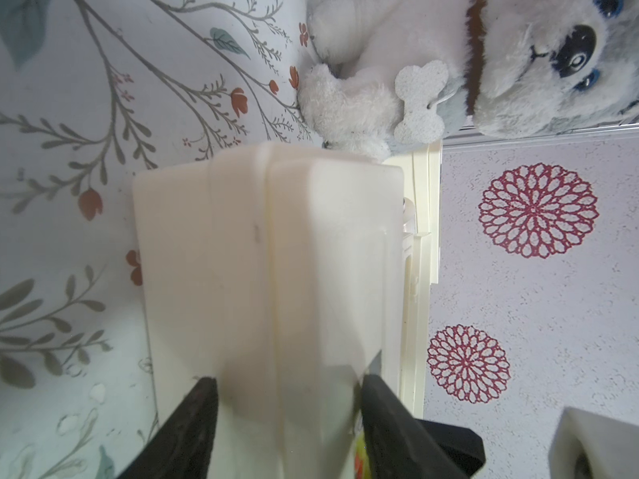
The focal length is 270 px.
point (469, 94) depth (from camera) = 20.5 cm
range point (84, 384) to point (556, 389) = 84.2 cm
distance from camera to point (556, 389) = 63.2 cm
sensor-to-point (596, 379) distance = 60.7 cm
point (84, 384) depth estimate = 9.7 cm
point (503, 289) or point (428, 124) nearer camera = point (428, 124)
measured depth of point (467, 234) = 75.0 cm
